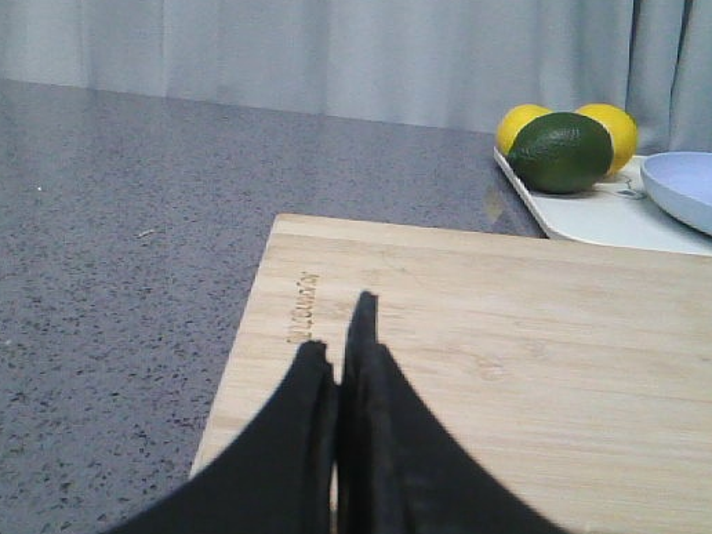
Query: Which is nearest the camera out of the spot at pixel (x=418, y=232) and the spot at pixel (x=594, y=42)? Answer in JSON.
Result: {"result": "spot at pixel (x=418, y=232)"}
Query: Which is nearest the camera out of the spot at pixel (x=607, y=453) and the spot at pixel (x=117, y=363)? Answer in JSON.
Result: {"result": "spot at pixel (x=607, y=453)"}
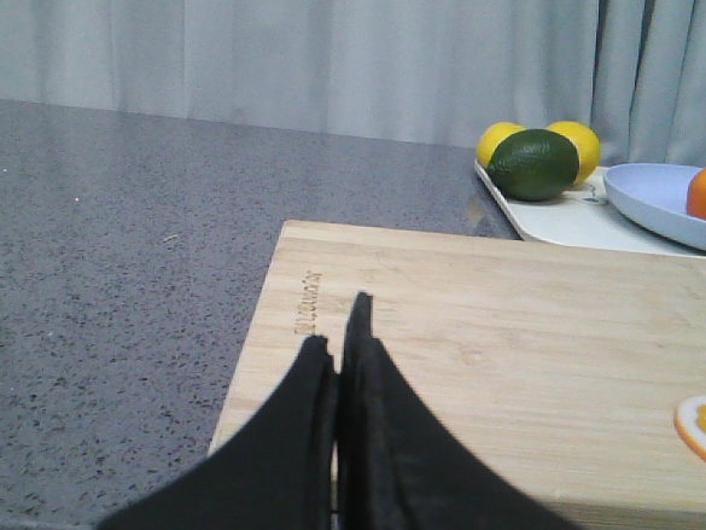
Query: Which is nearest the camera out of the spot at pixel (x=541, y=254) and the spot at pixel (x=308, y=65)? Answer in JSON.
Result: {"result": "spot at pixel (x=541, y=254)"}
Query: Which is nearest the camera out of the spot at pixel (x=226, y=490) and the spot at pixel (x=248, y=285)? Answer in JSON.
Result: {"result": "spot at pixel (x=226, y=490)"}
